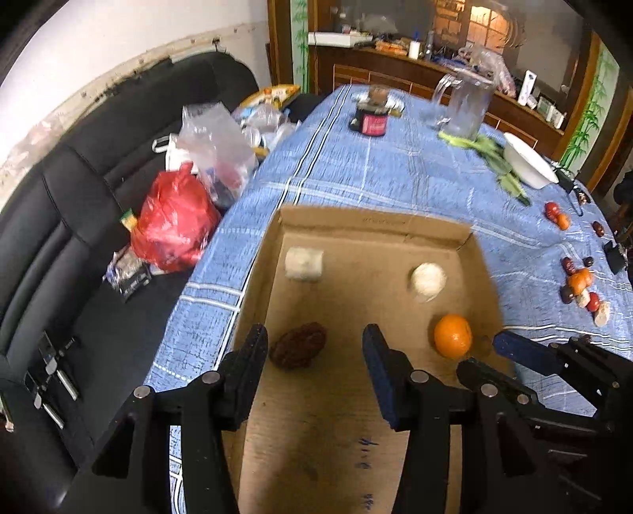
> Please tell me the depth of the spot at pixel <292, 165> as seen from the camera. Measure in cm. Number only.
30.7
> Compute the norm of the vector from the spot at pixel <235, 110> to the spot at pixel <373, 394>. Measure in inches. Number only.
40.5
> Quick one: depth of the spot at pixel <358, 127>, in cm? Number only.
36.4
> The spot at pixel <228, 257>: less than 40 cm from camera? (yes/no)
Yes
